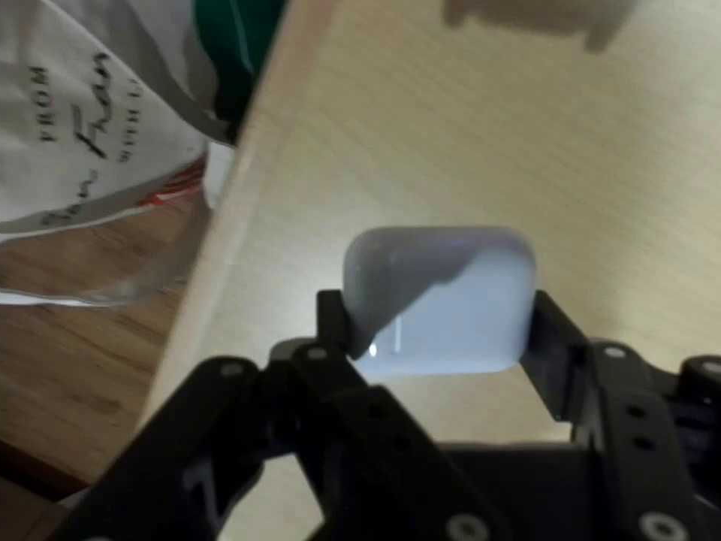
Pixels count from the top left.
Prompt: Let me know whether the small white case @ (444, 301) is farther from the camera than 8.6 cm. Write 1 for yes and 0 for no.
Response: 1

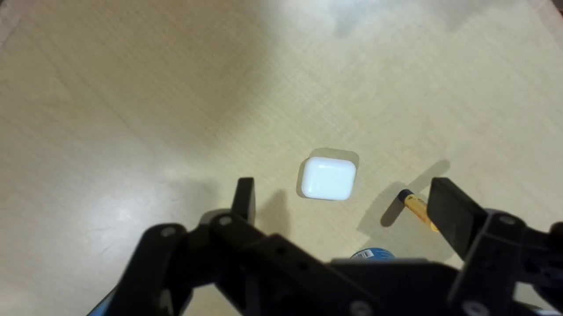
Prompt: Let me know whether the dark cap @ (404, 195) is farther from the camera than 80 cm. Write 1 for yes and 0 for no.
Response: 0

